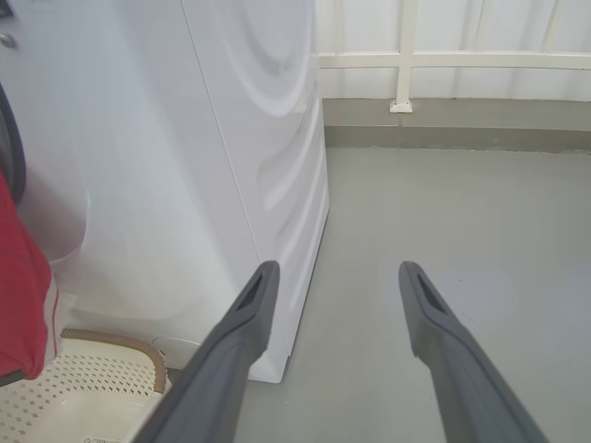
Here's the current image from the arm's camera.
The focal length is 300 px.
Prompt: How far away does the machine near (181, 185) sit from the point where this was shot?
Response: about 19.9cm

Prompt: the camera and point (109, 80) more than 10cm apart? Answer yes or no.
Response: yes

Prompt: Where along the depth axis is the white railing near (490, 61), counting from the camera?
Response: about 78.5cm

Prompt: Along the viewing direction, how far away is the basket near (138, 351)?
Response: about 35.1cm

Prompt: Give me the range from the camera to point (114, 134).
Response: about 18.5cm

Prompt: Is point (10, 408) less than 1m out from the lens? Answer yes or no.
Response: yes

